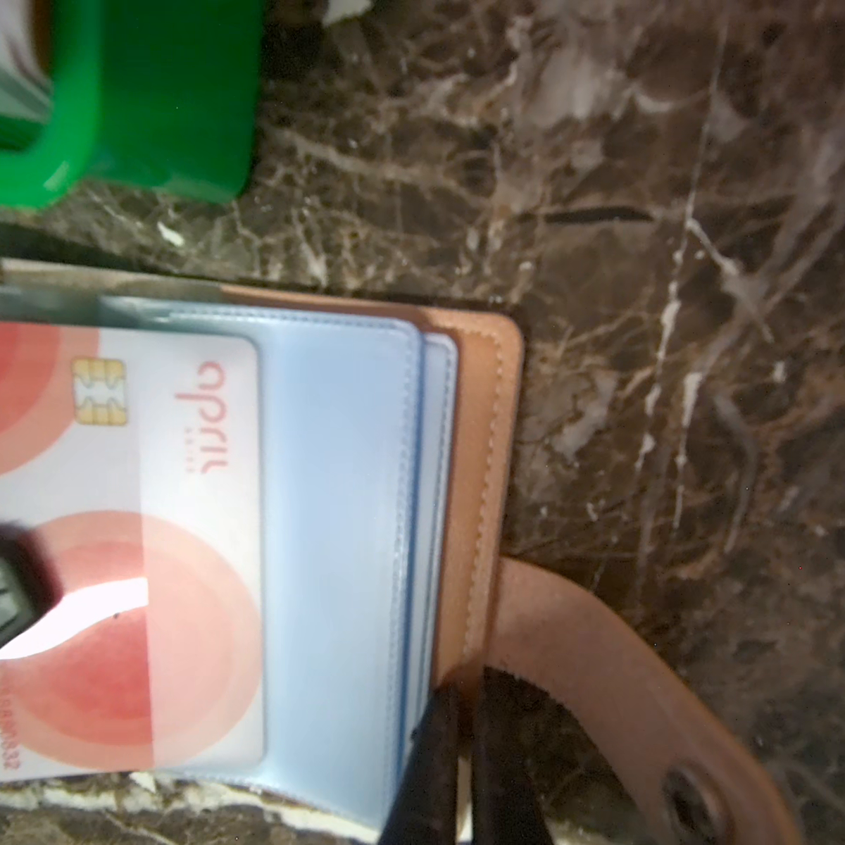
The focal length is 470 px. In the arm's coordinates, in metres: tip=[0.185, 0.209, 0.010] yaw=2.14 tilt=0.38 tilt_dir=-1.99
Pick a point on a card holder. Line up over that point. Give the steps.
Card holder: pixel (481, 438)
Going straight down, the gripper lands at: (461, 705)
Error right in the picture ≈ 0.004 m
Error up in the picture ≈ 0.051 m
Picture right, in the arm's axes = (cos(yaw), sin(yaw)) = (cos(2.14), sin(2.14)) = (-0.539, 0.842)
Picture up, in the arm's axes = (-sin(yaw), cos(yaw)) = (-0.842, -0.539)
Move = error right × picture right + error up × picture up = 0.004 × (-0.539, 0.842) + 0.051 × (-0.842, -0.539) = (-0.045, -0.024) m
Target = tip + move = (0.185, 0.209) + (-0.045, -0.024) = (0.140, 0.185) m
Distance to move = √((-0.045)² + (-0.024)²) = 0.051 m
Lined up before the move (within 0.02 m)? 0.051 ≥ 0.02, so no
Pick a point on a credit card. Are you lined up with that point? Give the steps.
Credit card: pixel (104, 452)
Going straight down, the gripper lands at: (461, 705)
Error right in the picture ≈ -0.059 m
Error up in the picture ≈ 0.049 m
Picture right, in the arm's axes = (cos(yaw), sin(yaw)) = (cos(2.14), sin(2.14)) = (-0.539, 0.842)
Picture up, in the arm's axes = (-sin(yaw), cos(yaw)) = (-0.842, -0.539)
Move = error right × picture right + error up × picture up = -0.059 × (-0.539, 0.842) + 0.049 × (-0.842, -0.539) = (-0.009, -0.076) m
Target = tip + move = (0.185, 0.209) + (-0.009, -0.076) = (0.176, 0.133) m
Distance to move = √((-0.009)² + (-0.076)²) = 0.077 m
Lined up (within 0.02 m)? 0.077 ≥ 0.02, so no
